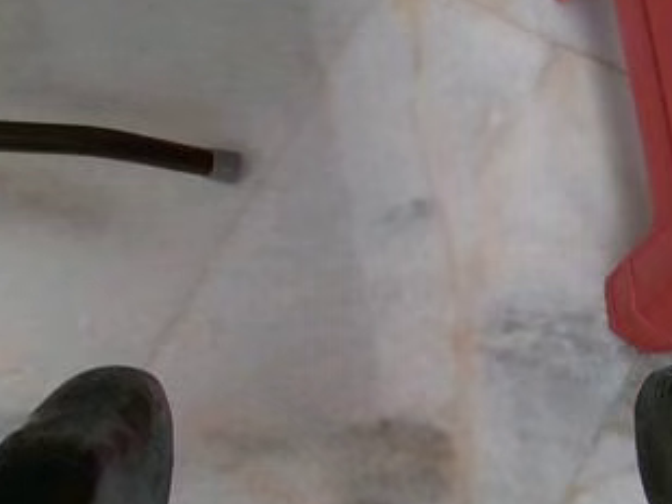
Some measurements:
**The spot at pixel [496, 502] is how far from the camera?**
0.631 m

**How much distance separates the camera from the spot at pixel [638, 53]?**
0.603 m

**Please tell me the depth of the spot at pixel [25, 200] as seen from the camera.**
0.718 m

